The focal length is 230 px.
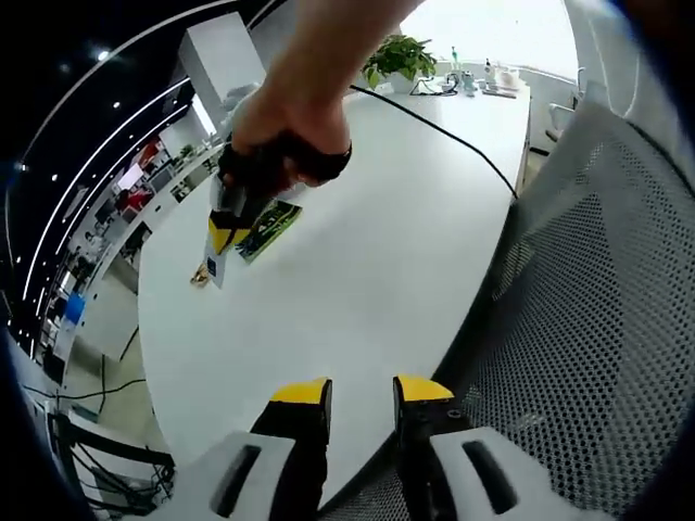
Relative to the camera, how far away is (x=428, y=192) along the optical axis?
0.29m

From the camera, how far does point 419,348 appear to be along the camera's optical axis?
171 mm

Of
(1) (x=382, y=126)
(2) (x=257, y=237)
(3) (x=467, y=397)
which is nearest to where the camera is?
(3) (x=467, y=397)

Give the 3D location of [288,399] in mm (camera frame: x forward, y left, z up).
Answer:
(83, 30, -53)

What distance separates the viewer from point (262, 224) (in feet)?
1.15

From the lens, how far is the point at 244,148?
156mm

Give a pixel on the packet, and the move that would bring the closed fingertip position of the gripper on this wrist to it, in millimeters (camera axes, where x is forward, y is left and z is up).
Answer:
(269,230), offset (208, 135, 117)

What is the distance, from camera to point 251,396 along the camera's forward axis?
179mm

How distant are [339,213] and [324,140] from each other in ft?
0.53

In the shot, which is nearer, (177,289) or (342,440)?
(342,440)

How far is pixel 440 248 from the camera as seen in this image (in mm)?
226

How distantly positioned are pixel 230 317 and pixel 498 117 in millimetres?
759

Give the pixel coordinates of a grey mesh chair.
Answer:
(608, 303)

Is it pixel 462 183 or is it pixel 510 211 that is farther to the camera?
pixel 462 183

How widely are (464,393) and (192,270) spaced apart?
45.4cm

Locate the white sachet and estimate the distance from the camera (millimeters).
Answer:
(214, 264), 249 millimeters

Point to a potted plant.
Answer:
[401,54]

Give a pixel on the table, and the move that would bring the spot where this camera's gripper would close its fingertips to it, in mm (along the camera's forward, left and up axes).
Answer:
(368, 250), offset (127, -14, 76)

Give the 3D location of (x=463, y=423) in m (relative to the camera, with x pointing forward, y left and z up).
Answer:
(0.061, -0.036, -0.052)

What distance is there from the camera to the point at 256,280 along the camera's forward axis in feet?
0.90

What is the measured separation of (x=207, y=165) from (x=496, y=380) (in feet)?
15.79

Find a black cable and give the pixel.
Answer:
[458,139]

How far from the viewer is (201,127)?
338.6 cm
